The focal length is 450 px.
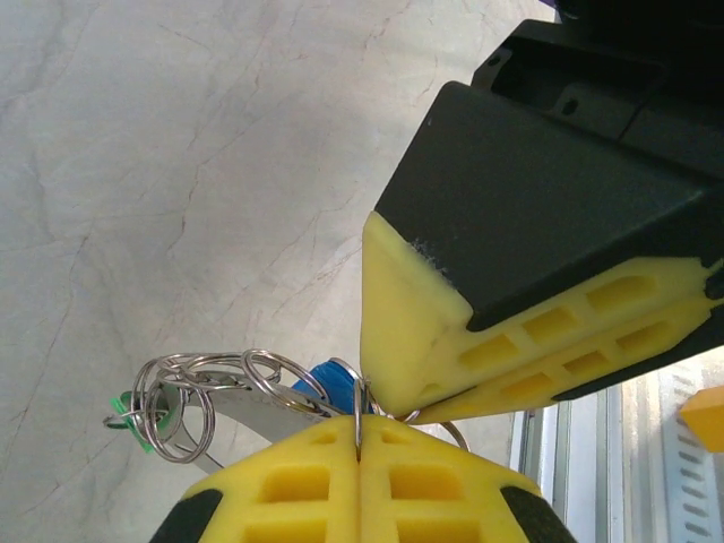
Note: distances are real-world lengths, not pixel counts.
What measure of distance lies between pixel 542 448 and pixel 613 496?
0.173ft

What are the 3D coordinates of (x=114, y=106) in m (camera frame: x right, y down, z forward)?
(-0.163, -0.112, 0.298)

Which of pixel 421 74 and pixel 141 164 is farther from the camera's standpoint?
pixel 421 74

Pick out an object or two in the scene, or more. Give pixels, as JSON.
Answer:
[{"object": "keyring", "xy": [158, 385]}]

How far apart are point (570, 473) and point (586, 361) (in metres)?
0.227

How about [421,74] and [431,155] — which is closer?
[431,155]

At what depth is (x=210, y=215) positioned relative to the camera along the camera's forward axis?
0.282 meters

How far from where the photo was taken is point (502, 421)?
27.6 cm

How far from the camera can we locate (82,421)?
8.48 inches

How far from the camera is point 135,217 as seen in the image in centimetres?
26.8

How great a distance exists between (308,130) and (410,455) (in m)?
0.298

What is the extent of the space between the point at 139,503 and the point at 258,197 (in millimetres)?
187

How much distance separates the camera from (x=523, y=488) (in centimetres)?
6.3

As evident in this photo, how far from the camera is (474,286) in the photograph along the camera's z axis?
0.068 meters

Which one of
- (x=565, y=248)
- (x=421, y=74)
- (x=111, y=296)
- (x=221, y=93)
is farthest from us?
(x=421, y=74)

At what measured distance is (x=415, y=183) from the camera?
0.282 ft

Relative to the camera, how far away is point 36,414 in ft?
0.695

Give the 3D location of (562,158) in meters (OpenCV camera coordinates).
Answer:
(0.032, -0.017, 0.067)
